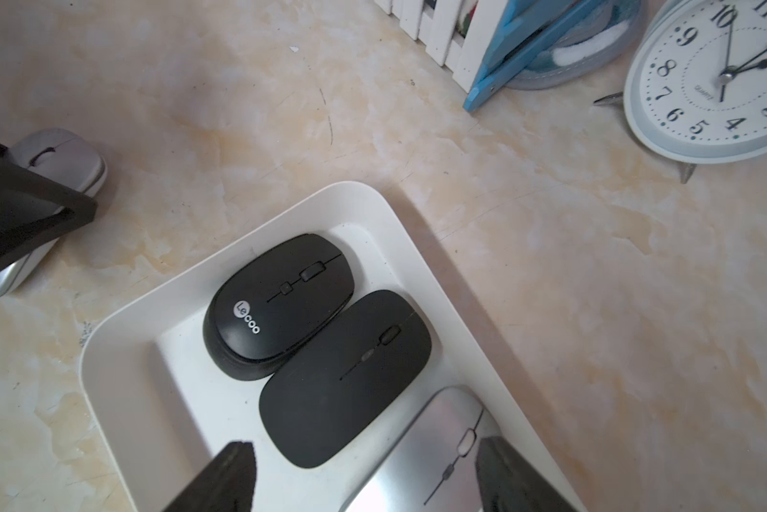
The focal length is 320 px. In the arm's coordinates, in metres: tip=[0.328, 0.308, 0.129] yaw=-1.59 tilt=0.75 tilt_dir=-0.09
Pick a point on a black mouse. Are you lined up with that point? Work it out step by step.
Black mouse: pixel (278, 301)
Where the gripper would land if it went straight down: (352, 426)
Gap right in the picture ~ -0.044 m
Gap up in the picture ~ 0.064 m
Picture right, in the arm's axes = (cos(yaw), sin(yaw)) = (cos(-1.59), sin(-1.59)) = (-0.019, -1.000)
Picture up, in the arm's axes = (-sin(yaw), cos(yaw)) = (1.000, -0.019)
Move = gap right * picture right + gap up * picture up = -0.044 * (-0.019, -1.000) + 0.064 * (1.000, -0.019) = (0.065, 0.043) m
New position = tip + move = (0.328, 0.308) + (0.065, 0.043) = (0.393, 0.351) m
Length of the move = sqrt(0.065**2 + 0.043**2) = 0.078 m
Lined up (within 0.02 m)? 0.078 >= 0.02, so no
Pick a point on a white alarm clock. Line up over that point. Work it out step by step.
White alarm clock: pixel (720, 92)
Where the gripper would land if it went straight down: (352, 426)
Gap right in the picture ~ 0.230 m
Gap up in the picture ~ 0.188 m
Picture right, in the arm's axes = (cos(yaw), sin(yaw)) = (cos(-1.59), sin(-1.59)) = (-0.019, -1.000)
Picture up, in the arm's axes = (-sin(yaw), cos(yaw)) = (1.000, -0.019)
Move = gap right * picture right + gap up * picture up = 0.230 * (-0.019, -1.000) + 0.188 * (1.000, -0.019) = (0.184, -0.234) m
New position = tip + move = (0.328, 0.308) + (0.184, -0.234) = (0.512, 0.074) m
Length of the move = sqrt(0.184**2 + (-0.234)**2) = 0.298 m
Lined up before the move (within 0.02 m)? 0.298 >= 0.02, so no
